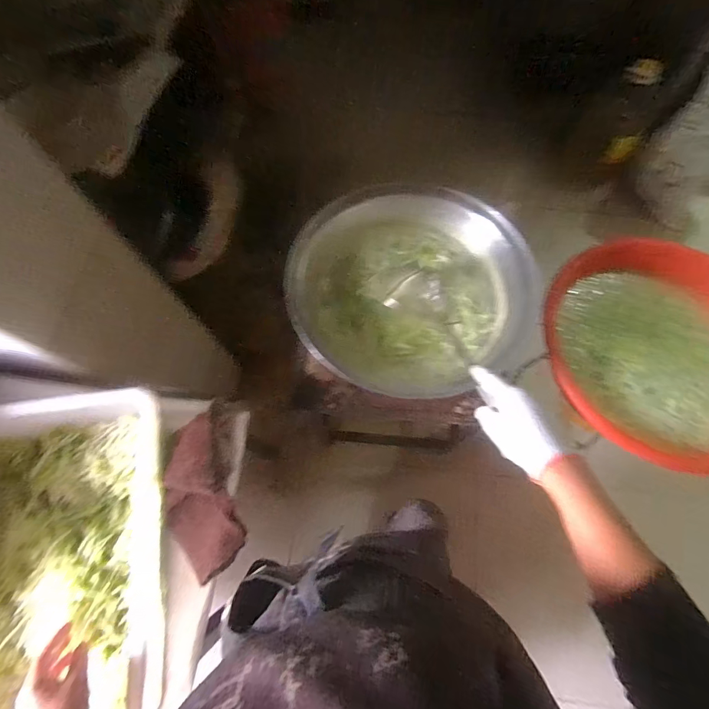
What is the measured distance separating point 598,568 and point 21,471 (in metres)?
0.810

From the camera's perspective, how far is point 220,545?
67.0 cm

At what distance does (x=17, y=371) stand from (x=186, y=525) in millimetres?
440

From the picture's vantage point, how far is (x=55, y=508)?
2.238ft

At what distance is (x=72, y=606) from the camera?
610mm

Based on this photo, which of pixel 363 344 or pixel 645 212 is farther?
pixel 645 212

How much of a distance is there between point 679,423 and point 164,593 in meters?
1.104

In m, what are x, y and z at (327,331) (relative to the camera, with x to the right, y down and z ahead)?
(-0.050, -0.047, 0.749)

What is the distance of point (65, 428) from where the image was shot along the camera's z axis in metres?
0.674

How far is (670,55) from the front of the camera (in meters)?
1.412

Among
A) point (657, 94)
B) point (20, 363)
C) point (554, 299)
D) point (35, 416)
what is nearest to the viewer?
point (35, 416)

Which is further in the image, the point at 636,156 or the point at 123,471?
the point at 636,156

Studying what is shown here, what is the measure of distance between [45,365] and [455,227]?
86.7 centimetres

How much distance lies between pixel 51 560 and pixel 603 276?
1.241 meters

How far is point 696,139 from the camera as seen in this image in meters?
1.524

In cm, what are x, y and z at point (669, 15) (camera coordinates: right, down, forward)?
(117.9, -126.8, 135.9)

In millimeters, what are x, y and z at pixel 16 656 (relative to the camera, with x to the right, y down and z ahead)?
(-497, 444, 614)

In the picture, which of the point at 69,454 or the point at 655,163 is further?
the point at 655,163

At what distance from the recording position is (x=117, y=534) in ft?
2.141

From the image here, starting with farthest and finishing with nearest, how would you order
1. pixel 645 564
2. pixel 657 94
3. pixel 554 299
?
pixel 657 94 > pixel 554 299 > pixel 645 564

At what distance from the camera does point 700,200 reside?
5.438 ft

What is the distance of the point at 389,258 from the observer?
0.782m

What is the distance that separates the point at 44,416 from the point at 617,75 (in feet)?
7.333
